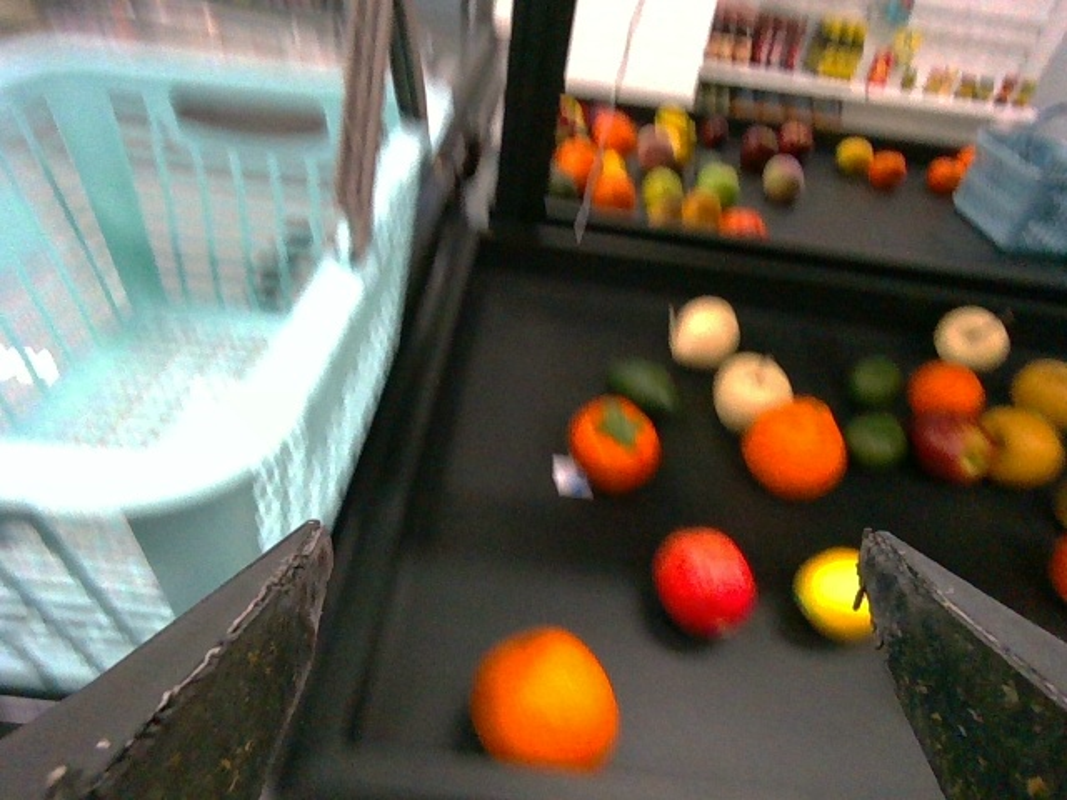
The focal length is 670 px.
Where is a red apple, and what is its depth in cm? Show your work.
Pixel: (951, 442)
Edge pixels: (942, 479), (958, 415)
Size in pixels = sqrt((958 - 942)^2 + (479 - 415)^2) = 66 px
True size ≈ 7.6 cm
Distance from the camera = focal length * true size / size in pixels = 670 * 7.6 / 66 = 77.2 cm
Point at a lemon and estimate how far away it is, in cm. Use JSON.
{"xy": [827, 579], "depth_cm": 55.7}
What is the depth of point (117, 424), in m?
0.433
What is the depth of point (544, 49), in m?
0.824
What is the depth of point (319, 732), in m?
0.419
